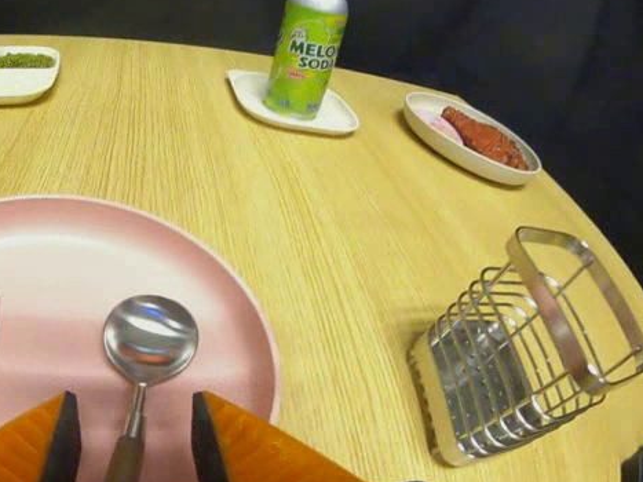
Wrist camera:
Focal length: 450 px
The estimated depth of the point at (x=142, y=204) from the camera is 28.2 cm.
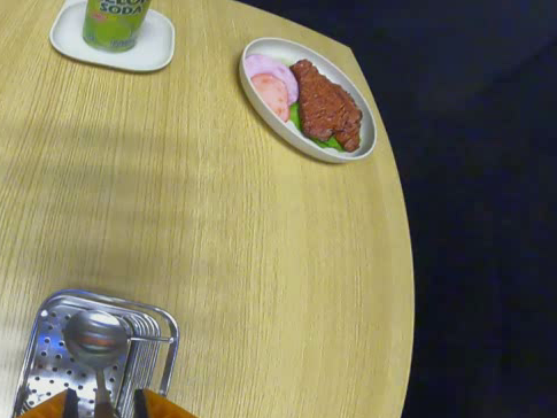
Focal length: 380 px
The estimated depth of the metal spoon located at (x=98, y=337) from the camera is 22.1 cm.
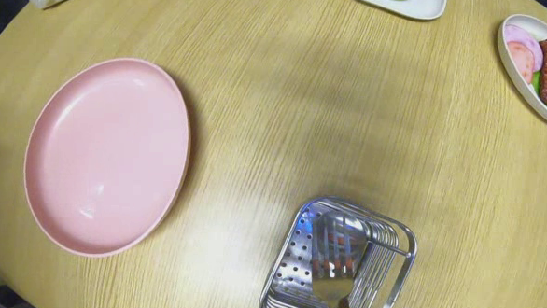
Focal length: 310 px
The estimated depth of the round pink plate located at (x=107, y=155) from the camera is 28.2 cm.
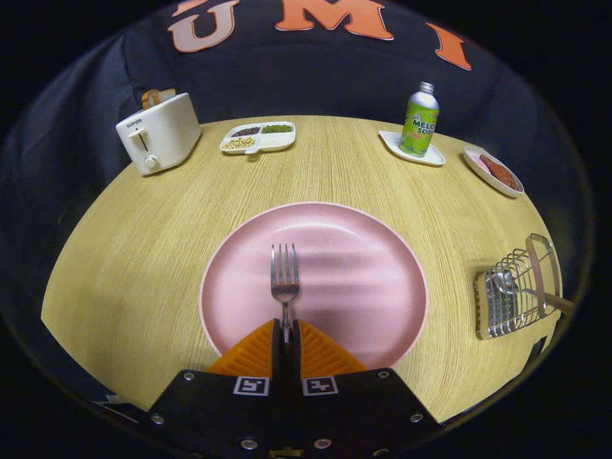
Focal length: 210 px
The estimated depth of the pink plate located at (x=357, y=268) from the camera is 20.2 cm.
